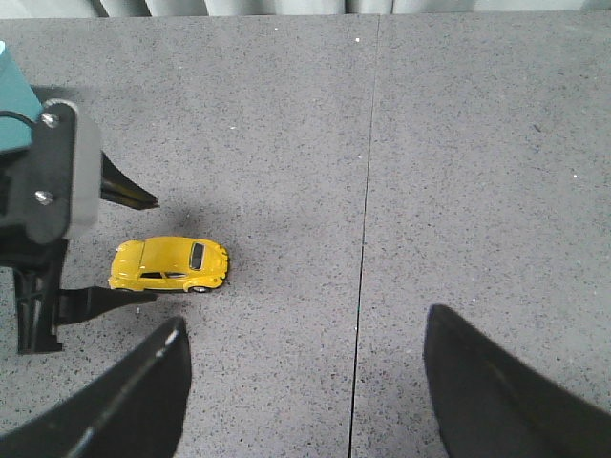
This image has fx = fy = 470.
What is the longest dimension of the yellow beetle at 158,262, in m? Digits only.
0.103
